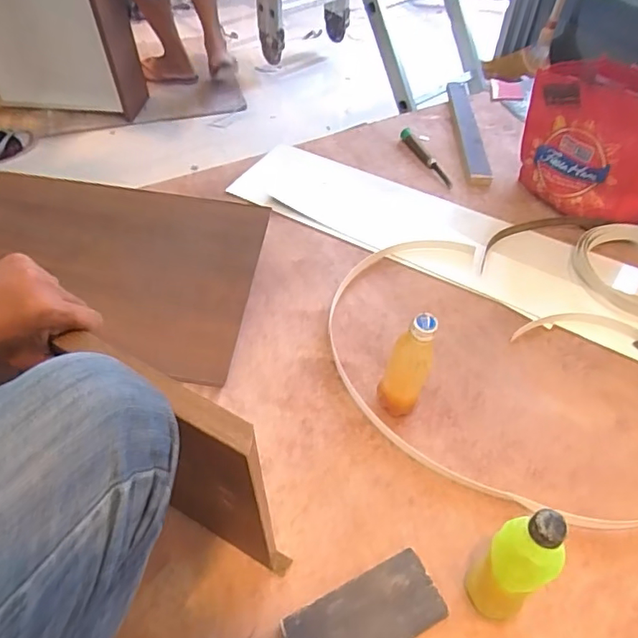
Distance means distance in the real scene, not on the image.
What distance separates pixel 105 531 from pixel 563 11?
6.702ft

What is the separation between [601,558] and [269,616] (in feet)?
1.335

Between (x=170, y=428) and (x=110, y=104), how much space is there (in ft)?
5.781

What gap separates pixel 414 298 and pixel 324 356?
0.650ft

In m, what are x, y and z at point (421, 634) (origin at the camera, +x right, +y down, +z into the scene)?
(0.114, 0.351, 0.588)

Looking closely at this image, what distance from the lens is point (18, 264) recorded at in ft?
1.411

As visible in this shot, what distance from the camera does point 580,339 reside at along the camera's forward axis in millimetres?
846

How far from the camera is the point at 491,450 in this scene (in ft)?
2.392

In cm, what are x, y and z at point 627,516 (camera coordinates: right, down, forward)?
(38.7, 24.7, 65.9)

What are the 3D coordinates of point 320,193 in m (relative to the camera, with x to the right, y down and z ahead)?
(0.003, -0.250, 1.052)

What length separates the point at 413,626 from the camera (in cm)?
57.9

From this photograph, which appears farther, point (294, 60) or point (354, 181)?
point (294, 60)

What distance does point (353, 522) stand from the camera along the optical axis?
0.669m

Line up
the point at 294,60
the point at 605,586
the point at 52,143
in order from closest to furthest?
the point at 605,586 < the point at 52,143 < the point at 294,60

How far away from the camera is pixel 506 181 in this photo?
3.678 ft

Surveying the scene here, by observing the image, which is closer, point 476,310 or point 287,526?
point 287,526

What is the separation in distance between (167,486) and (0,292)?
20.9 centimetres

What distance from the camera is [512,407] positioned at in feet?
2.528

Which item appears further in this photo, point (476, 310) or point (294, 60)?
point (294, 60)

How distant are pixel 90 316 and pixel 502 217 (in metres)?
0.835

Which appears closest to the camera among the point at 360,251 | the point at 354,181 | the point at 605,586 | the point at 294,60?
the point at 605,586

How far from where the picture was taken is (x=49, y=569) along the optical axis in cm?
28.3

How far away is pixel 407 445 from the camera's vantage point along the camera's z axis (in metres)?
0.730
